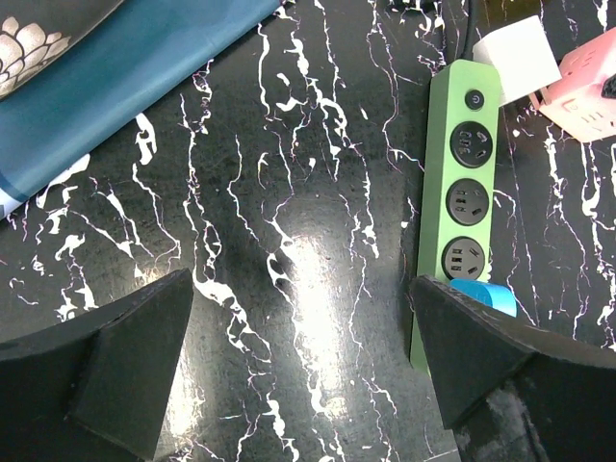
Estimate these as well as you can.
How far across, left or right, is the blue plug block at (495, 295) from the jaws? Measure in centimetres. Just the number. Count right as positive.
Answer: 11.4
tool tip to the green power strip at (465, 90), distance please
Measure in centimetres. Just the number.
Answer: 22.7
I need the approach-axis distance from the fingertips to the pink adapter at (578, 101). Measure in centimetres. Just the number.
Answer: 19.9
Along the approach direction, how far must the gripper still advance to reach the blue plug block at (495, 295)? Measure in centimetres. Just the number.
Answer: 3.7
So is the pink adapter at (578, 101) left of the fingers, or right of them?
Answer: right
